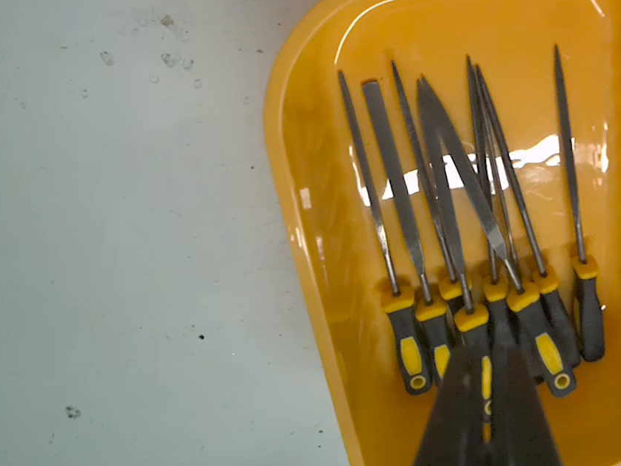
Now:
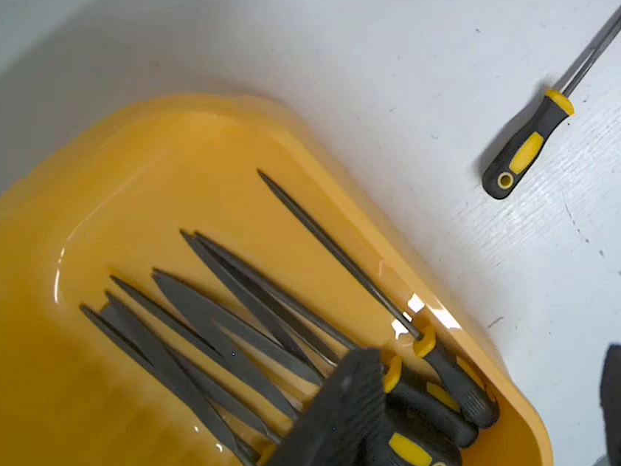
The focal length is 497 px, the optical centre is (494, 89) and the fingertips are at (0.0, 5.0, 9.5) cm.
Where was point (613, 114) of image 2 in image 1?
out of view
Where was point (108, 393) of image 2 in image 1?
[332, 168]
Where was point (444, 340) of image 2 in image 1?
[599, 276]
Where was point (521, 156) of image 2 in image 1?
out of view
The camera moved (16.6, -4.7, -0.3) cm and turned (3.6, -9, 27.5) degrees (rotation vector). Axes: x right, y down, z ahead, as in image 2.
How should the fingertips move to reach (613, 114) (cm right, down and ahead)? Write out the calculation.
Match in image 1: out of view, so can't triangulate
Estimated depth ≈ 27.7 cm
Right of the camera = (x − centre x) × depth ÷ focal length = (613 − 494) × 27.7 ÷ 497 = 6.6 cm
Down from the camera = (y − centre y) × depth ÷ focal length = (114 − 89) × 27.7 ÷ 497 = 1.4 cm
Offset = (right, down, depth) − fingertips = (6.6, 1.4, 27.7) − (0.0, 5.0, 9.5) = (6.6, -3.6, 18.2) cm
Between the fingers? no
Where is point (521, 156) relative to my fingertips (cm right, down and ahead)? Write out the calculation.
Match in image 1: out of view, so can't triangulate
Estimated depth ≈ 25.5 cm
Right of the camera ≈ 1.4 cm
Down from the camera ≈ 3.2 cm
Offset = (right, down, depth) − fingertips = (1.4, 3.2, 25.5) − (0.0, 5.0, 9.5) = (1.4, -1.8, 16.0) cm
Between the fingers? no
